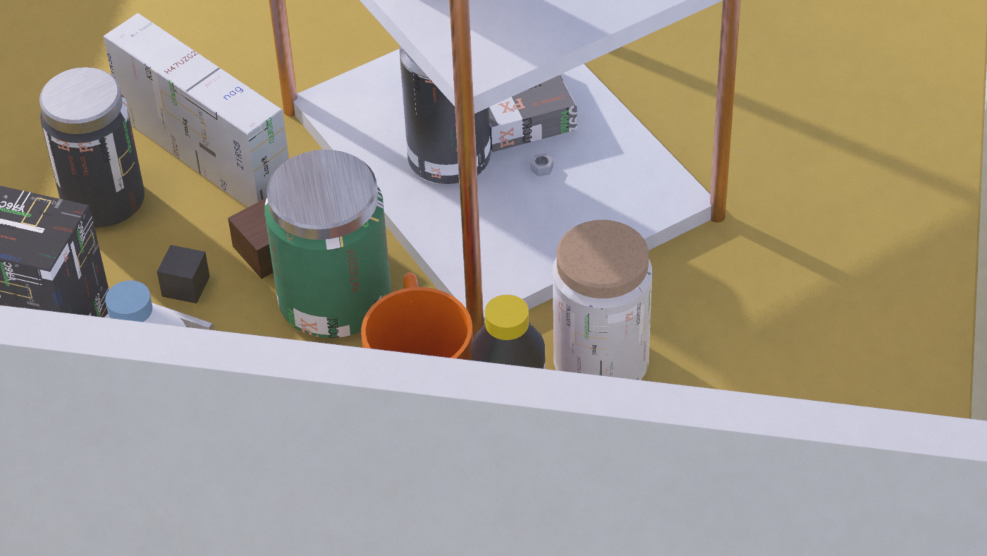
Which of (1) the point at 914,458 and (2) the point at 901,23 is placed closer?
(1) the point at 914,458

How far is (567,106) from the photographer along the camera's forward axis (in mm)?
1806

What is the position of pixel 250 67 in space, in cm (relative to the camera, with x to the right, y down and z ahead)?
(-20.4, -17.6, 190.9)

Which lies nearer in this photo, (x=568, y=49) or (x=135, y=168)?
(x=568, y=49)

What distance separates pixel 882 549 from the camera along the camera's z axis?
36.73 inches

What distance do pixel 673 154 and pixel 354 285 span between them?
0.31 metres

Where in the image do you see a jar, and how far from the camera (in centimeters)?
[92, 144], 171.7 centimeters

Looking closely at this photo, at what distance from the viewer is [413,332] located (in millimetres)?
1666

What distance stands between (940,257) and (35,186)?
716 millimetres

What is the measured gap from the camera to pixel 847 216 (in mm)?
1777

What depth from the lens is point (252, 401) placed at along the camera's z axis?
0.93 m

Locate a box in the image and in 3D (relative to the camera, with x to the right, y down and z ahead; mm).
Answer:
(197,109), at (-229, -130, 1762)

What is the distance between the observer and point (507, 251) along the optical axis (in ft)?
5.71

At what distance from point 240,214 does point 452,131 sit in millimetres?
175

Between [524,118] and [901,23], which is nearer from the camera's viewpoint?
[524,118]

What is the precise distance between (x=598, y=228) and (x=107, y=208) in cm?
40.8

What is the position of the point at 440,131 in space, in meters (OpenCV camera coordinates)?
(-0.040, -0.112, 1.741)

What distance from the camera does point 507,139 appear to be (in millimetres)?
1807

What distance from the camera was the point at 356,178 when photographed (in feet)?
5.41
